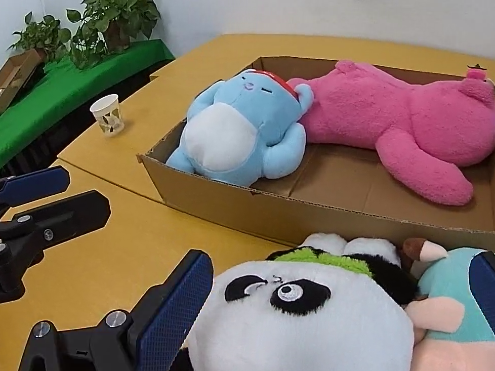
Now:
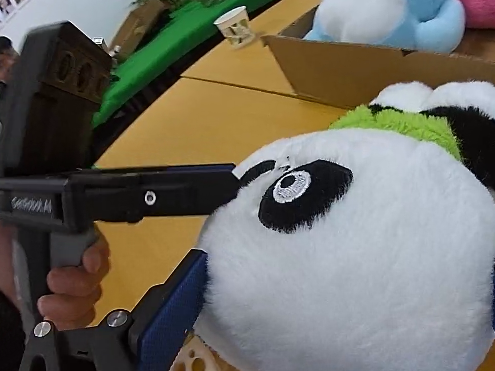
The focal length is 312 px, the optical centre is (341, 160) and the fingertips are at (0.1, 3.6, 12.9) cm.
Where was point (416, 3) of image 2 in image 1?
[266, 131]
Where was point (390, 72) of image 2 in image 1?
[242, 204]
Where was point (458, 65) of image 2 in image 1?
[292, 206]
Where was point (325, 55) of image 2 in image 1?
[191, 185]
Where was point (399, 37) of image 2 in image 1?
[250, 165]
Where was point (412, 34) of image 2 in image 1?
[261, 160]
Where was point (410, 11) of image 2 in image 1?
[260, 139]
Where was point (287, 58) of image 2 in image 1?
[158, 177]
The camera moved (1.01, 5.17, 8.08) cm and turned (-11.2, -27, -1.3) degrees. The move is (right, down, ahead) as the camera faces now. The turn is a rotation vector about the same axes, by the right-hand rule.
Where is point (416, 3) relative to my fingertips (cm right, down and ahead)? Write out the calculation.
Same point in image 1: (266, 131)
Lens distortion: too large to triangulate
Estimated depth ≈ 28.1 cm
Right of the camera ≈ 7.6 cm
Down from the camera ≈ -16.0 cm
From the fingertips = (right, down, depth) - fingertips = (7.6, -16.0, 28.1) - (0.1, 3.6, 12.9) = (7.5, -19.6, 15.2) cm
If I closed now, would that point be between the fingertips? no
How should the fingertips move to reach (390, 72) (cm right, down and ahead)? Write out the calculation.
Same point in image 1: (242, 204)
Lens distortion: too large to triangulate
Estimated depth ≈ 24.0 cm
Right of the camera ≈ 3.9 cm
Down from the camera ≈ -7.1 cm
From the fingertips = (right, down, depth) - fingertips = (3.9, -7.1, 24.0) - (0.1, 3.6, 12.9) = (3.8, -10.7, 11.1) cm
If I closed now, would that point be between the fingertips? no
